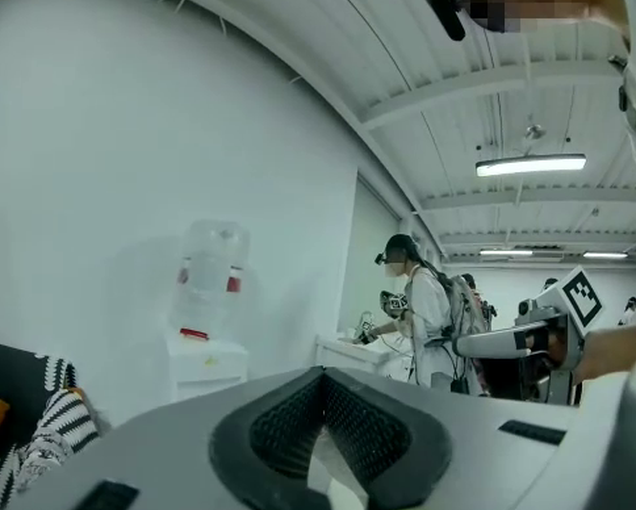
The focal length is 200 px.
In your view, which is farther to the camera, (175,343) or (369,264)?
(369,264)

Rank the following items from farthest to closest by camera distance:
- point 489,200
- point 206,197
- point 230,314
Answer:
point 489,200
point 206,197
point 230,314

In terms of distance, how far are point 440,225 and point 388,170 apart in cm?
226.7

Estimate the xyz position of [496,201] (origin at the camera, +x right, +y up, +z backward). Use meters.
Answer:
(2.637, 0.853, -2.334)

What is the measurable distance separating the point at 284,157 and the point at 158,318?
1267 mm

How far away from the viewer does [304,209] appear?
147.2 centimetres

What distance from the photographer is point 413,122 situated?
1819 mm

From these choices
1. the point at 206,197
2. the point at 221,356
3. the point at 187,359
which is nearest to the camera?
the point at 187,359

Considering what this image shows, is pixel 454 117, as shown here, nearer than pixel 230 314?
No

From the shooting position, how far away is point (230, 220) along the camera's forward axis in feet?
3.504

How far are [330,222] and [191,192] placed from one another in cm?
107.7

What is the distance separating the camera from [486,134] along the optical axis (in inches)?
63.02

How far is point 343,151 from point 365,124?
351mm

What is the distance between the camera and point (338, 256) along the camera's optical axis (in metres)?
1.737

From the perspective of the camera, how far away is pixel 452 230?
12.796ft

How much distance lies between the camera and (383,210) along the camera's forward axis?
281.6 centimetres

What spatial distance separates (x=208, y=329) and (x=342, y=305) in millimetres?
1380

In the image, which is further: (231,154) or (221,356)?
(231,154)

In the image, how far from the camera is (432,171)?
8.123 ft

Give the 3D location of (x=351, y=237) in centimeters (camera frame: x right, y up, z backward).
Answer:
(35.4, 19.1, -208.9)

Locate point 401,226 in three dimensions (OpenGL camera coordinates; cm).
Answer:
(143.9, 50.6, -328.3)

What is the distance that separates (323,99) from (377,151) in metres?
0.814

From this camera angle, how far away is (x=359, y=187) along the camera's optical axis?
7.713 feet
